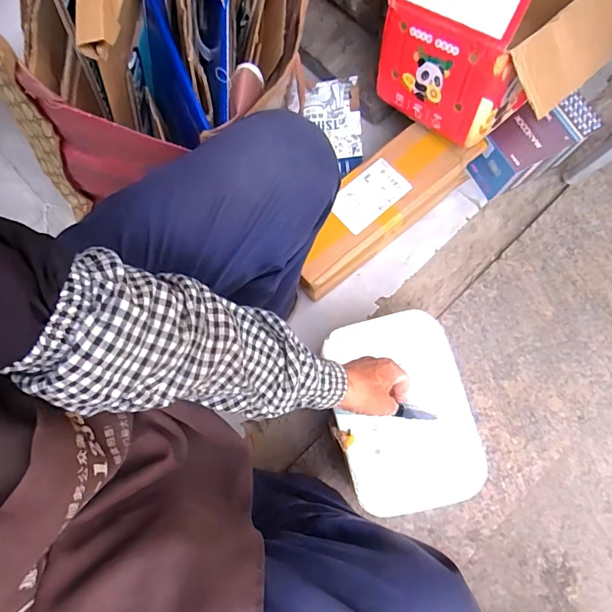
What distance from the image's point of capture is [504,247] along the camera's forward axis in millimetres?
770

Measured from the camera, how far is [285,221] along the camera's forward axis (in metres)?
0.381

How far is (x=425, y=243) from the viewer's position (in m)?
0.776

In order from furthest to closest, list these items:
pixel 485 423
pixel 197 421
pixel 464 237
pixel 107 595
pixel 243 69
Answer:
pixel 464 237
pixel 485 423
pixel 197 421
pixel 243 69
pixel 107 595

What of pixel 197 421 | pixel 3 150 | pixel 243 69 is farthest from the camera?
pixel 3 150

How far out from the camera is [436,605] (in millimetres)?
290

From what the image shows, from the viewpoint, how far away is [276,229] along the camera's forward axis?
383 millimetres

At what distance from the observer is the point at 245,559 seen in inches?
12.83

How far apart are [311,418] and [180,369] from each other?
1.500ft

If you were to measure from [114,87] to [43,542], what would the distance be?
1.491 feet

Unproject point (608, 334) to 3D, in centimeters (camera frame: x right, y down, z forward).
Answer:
(50.6, 4.8, 71.1)

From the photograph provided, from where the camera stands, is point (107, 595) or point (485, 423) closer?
point (107, 595)

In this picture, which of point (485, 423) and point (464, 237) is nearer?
point (485, 423)

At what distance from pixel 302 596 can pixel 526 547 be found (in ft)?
1.708

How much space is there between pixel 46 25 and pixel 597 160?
2.562 ft

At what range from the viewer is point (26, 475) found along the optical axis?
300mm

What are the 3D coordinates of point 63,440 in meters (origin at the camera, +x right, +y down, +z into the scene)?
(-0.189, 0.105, 0.332)

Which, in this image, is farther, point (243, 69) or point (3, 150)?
point (3, 150)

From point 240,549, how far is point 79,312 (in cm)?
22.1

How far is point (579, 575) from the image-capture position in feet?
2.102

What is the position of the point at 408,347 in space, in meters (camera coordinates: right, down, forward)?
(0.154, 0.063, 0.641)

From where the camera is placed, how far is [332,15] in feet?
2.656

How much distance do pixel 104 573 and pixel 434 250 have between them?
66.7 cm
